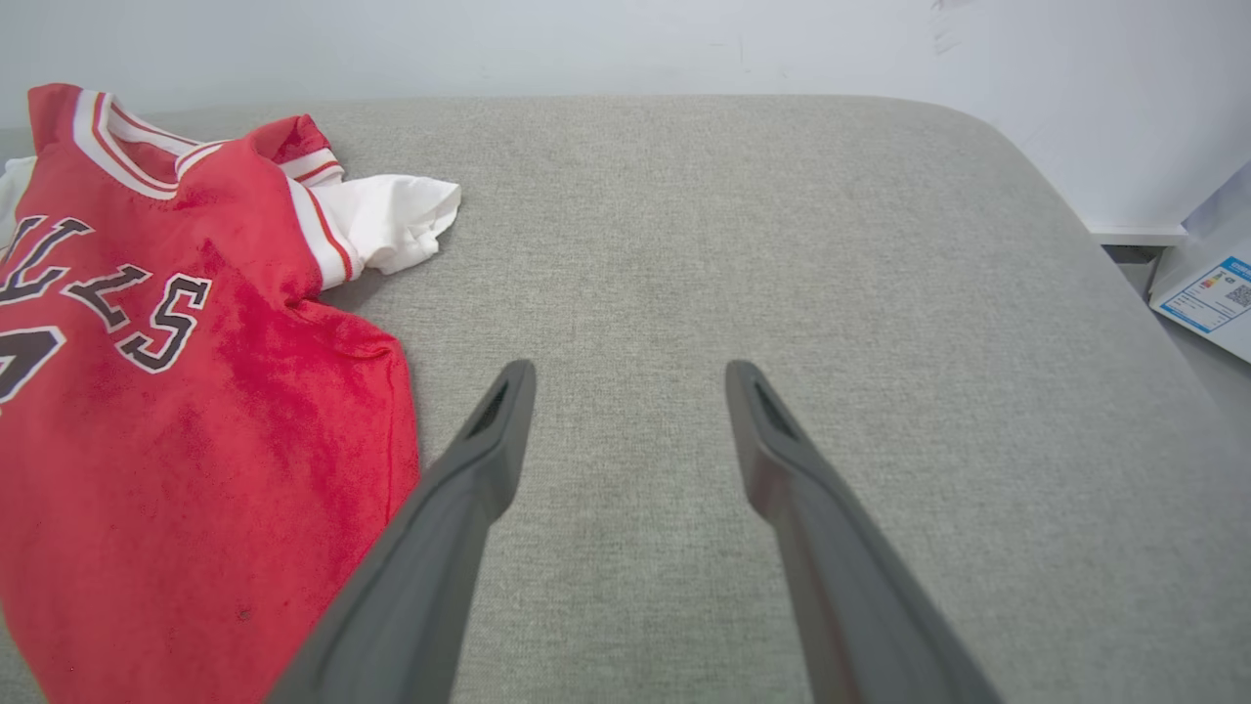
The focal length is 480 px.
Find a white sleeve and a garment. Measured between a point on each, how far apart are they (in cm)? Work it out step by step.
White sleeve: at (388, 211), depth: about 23.6 cm
Garment: at (210, 423), depth: about 18.3 cm
Offset across the image: about 10.8 cm
Depth offset = 23.6 - 18.3 = 5.3 cm
Total distance = sqrt(offset across the image^2 + depth offset^2) = sqrt(10.8^2 + 5.3^2) = 12.0 cm
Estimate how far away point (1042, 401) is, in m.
0.21
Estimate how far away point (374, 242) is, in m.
0.23
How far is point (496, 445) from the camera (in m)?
0.08
